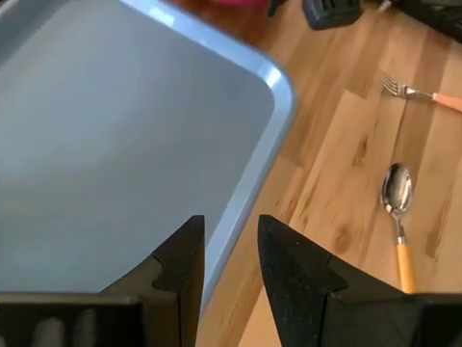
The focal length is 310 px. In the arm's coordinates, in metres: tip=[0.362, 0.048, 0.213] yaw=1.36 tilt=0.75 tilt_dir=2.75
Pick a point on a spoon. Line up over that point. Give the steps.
Spoon: at (397, 196)
Spot straight below the gripper: (181, 278)
Offset right in the picture ~ 0.257 m
Offset up in the picture ~ 0.097 m
Picture right, in the arm's axes = (cos(yaw), sin(yaw)) = (cos(1.36), sin(1.36)) = (0.209, 0.978)
Picture up, in the arm's axes = (-sin(yaw), cos(yaw)) = (-0.978, 0.209)
Move = offset right * picture right + offset up * picture up = 0.257 * (0.209, 0.978) + 0.097 * (-0.978, 0.209) = (-0.041, 0.272) m
New position = tip + move = (0.362, 0.048) + (-0.041, 0.272) = (0.321, 0.320) m
Length of the move = sqrt((-0.041)**2 + 0.272**2) = 0.275 m
Lined up before moving (within 0.02 m)? 0.275 >= 0.02, so no
